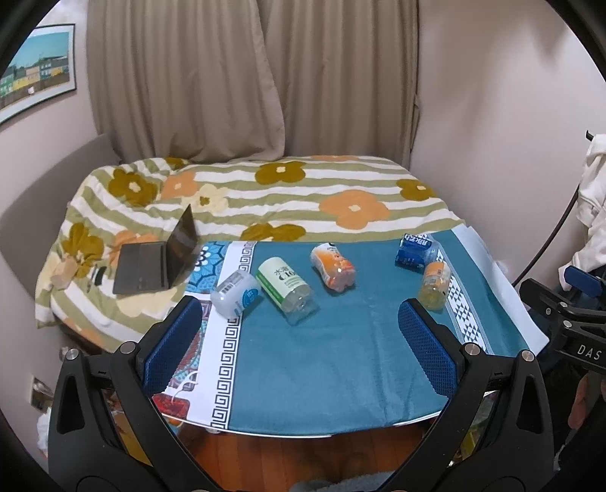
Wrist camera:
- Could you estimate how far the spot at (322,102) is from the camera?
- 131.1 centimeters
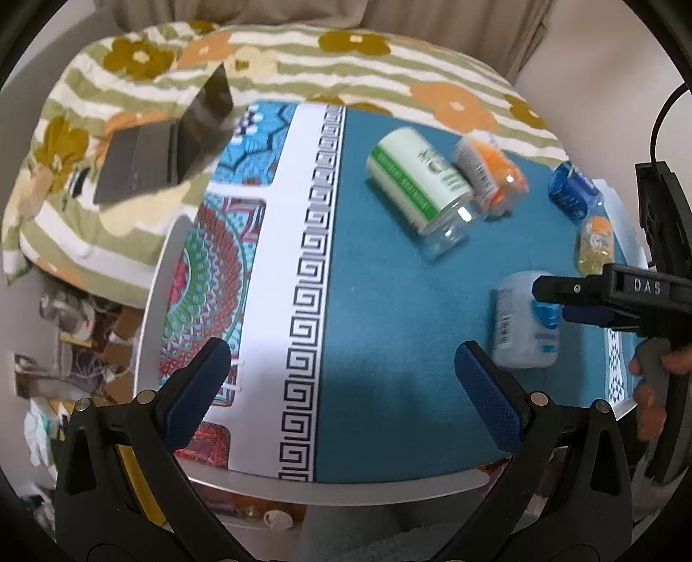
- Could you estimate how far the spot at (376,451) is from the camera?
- 16.6 centimeters
